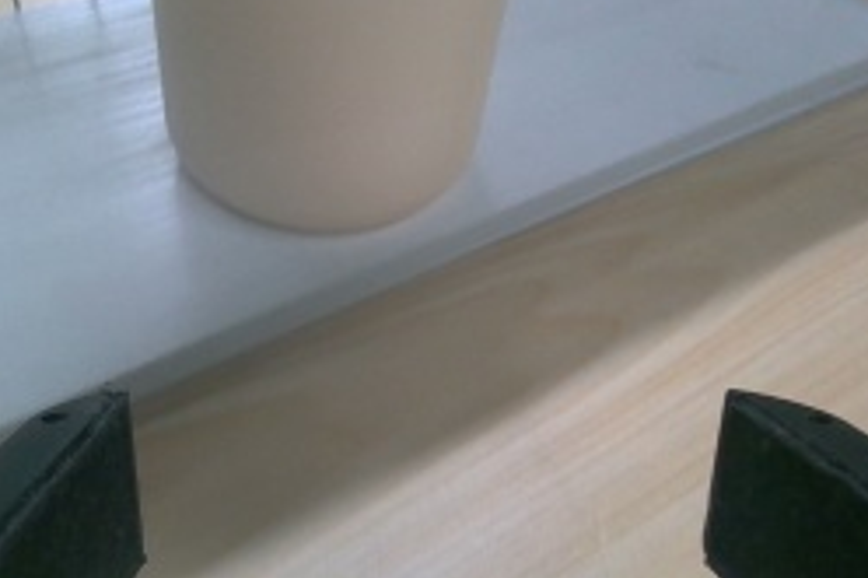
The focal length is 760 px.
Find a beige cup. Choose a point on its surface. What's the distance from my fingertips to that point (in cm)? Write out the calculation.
Where the fingertips would meet: at (411, 436), depth: about 11.4 cm
Beige cup: at (334, 85), depth: about 16.4 cm
Ahead = object depth - fingertip depth = 16.4 - 11.4 = 5.0 cm
Right of the fingertips: about -1.2 cm
Down from the fingertips: about -7.2 cm
Distance = sqrt(ahead^2 + right^2 + down^2) = sqrt(5.0^2 + (-1.2)^2 + (-7.2)^2) = 8.8 cm
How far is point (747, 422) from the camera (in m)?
0.090
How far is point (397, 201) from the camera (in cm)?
19.7
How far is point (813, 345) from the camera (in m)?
0.211
